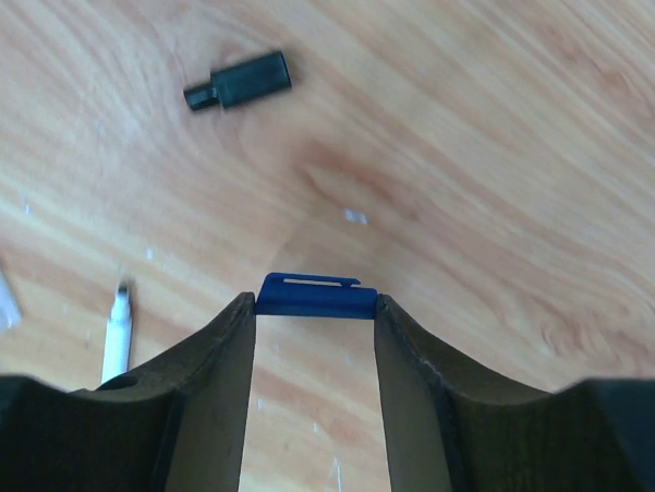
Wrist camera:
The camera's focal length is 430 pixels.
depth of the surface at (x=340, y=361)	7 inches
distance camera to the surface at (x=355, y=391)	8 inches
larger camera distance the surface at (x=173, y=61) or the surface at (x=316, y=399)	the surface at (x=316, y=399)
